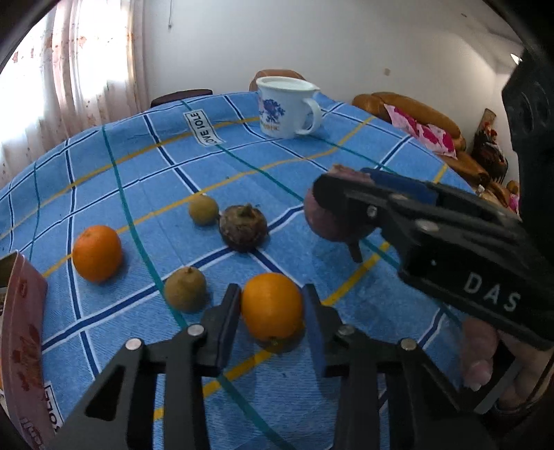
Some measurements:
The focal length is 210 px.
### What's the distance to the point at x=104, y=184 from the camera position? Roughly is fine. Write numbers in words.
twenty-one centimetres

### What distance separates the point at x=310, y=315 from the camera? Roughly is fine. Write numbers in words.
nine centimetres

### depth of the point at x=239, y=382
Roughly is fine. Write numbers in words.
ten centimetres

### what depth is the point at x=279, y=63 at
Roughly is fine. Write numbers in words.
one hundred seventy-two centimetres

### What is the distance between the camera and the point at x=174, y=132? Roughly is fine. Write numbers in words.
twenty-eight centimetres

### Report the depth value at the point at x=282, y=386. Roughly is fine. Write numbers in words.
ten centimetres

